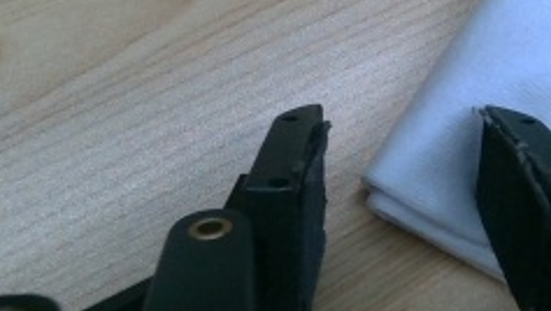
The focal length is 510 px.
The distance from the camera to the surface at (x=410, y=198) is 4 inches.
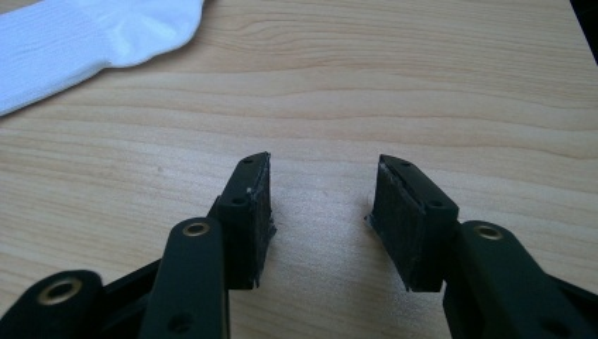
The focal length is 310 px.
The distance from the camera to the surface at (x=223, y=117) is 5 inches.
